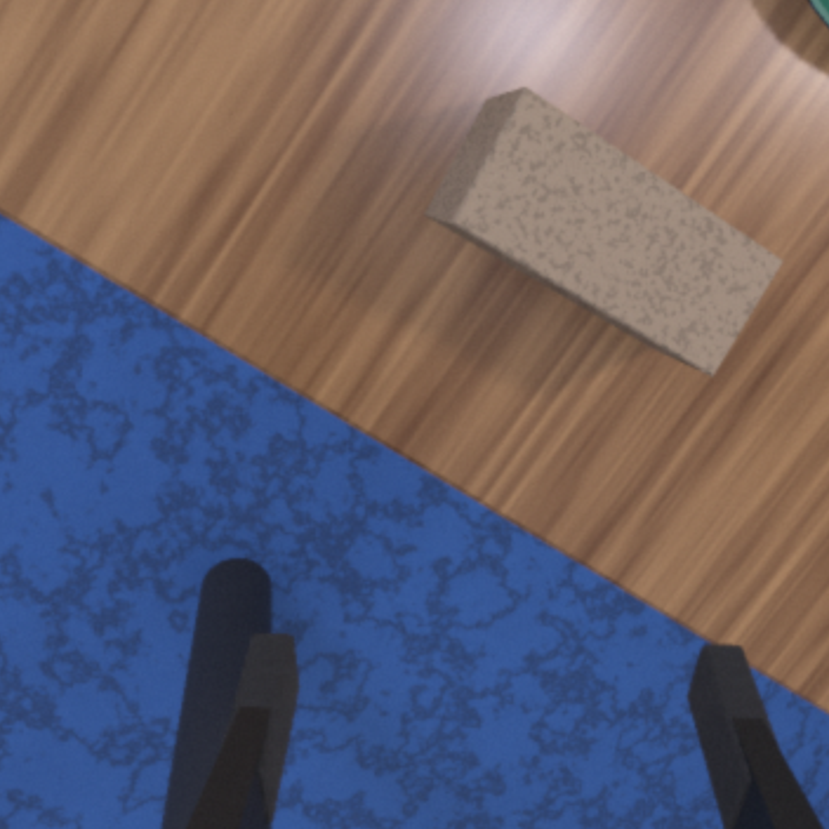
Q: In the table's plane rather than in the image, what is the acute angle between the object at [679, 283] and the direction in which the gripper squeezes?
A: 28 degrees.
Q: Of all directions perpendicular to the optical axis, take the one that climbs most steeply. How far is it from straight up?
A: 71 degrees.
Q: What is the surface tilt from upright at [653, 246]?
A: 90 degrees.
